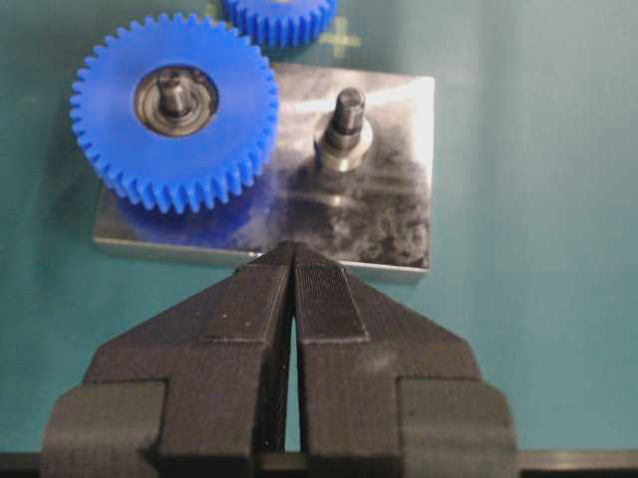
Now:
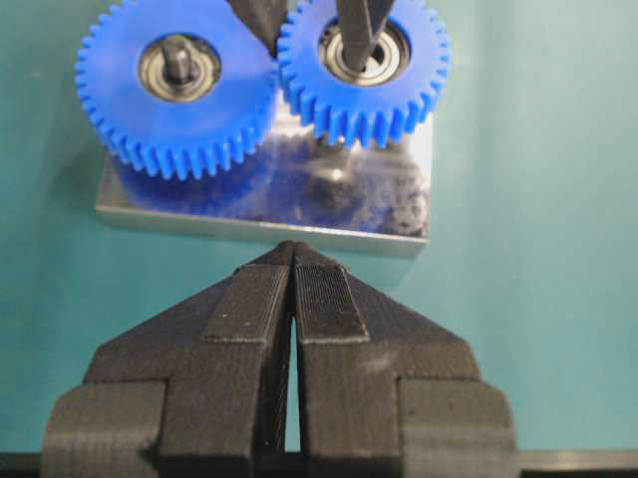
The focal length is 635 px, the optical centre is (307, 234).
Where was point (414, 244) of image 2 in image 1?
[414, 274]
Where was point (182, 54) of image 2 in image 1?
[179, 88]
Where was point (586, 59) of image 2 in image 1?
[587, 80]
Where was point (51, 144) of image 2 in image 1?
[48, 174]
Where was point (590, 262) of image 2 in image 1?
[594, 288]
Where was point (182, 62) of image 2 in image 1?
[179, 95]
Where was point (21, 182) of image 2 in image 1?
[18, 213]
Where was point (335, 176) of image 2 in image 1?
[335, 205]
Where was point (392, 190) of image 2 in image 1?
[392, 219]
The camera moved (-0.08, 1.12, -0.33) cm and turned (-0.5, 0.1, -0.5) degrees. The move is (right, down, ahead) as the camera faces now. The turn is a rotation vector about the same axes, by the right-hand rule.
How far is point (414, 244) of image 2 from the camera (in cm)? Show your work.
Same point in image 1: (414, 274)
Lens distortion: small
With the camera's turn undone = (414, 274) rotated by (0.5, -0.1, 0.5) degrees = (412, 269)
Parallax in y = 269 − 244 = 25 px
Pixels from centre = 269 − 234 = 35 px
Depth = (focal length × move down − pixels from centre × move ahead) / parallax = (635 × 1.12 − 35 × (-0.33)) / 25 = (711.2 − (-11.55)) / 25 = 722.75 / 25 = 28.9 cm
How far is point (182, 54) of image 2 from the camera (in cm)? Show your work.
Same point in image 1: (179, 88)
Lens distortion: small
With the camera's turn undone = (179, 88) rotated by (0.5, -0.1, 0.5) degrees = (179, 81)
Parallax in y = 81 − 54 = 27 px
Pixels from centre = 81 − 234 = -153 px
Depth = (focal length × move down − pixels from centre × move ahead) / parallax = (635 × 1.12 − (-153) × (-0.33)) / 27 = (711.2 − 50.49) / 27 = 660.71 / 27 = 24.5 cm
